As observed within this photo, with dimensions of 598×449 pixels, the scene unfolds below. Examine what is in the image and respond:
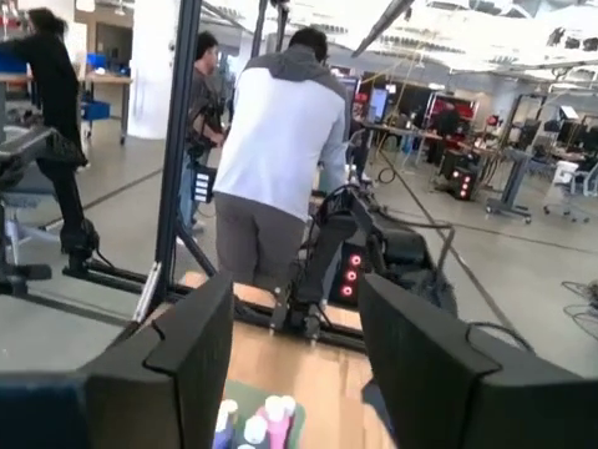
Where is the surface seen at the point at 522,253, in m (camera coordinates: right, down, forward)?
(2.532, 0.332, 4.833)

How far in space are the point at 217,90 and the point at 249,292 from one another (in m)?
1.597

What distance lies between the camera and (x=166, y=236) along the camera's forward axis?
3.176 ft

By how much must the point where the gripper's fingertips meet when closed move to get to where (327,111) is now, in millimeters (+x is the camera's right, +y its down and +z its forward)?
(112, -490, 1595)

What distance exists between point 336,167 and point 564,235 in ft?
16.833

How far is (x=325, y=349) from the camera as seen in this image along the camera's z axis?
39.26 inches

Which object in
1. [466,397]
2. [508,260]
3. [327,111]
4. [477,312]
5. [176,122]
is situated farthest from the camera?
[508,260]

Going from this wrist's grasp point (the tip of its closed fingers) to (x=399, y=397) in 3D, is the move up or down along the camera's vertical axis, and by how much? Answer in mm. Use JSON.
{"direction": "down", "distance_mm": 18}

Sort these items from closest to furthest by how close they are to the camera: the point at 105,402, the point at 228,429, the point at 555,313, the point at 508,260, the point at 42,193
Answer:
the point at 105,402
the point at 228,429
the point at 42,193
the point at 555,313
the point at 508,260

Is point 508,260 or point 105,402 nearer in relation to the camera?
point 105,402

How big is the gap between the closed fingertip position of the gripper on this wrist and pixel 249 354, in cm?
86.2

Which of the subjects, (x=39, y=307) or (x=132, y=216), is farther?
(x=132, y=216)

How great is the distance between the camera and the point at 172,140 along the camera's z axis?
35.24 inches

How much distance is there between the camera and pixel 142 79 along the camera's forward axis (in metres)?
5.333

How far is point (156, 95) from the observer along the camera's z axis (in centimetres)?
541.1

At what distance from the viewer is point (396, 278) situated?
52.4cm

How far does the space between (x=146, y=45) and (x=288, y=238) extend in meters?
4.696

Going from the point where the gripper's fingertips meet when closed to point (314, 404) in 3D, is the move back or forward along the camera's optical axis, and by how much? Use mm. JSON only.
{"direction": "forward", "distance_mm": 710}

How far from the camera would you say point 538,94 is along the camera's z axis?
5800 millimetres

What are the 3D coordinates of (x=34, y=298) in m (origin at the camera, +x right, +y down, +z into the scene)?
(-1.514, 0.425, 2.178)

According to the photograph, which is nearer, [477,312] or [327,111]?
[327,111]

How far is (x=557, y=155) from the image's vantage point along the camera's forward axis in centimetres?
602.5

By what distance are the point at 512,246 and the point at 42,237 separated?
16.102ft

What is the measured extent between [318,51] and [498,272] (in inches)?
125.82

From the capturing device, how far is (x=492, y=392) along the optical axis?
2.32 inches

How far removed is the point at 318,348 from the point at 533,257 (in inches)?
179.77

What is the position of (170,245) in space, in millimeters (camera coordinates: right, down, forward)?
(-322, 51, 983)
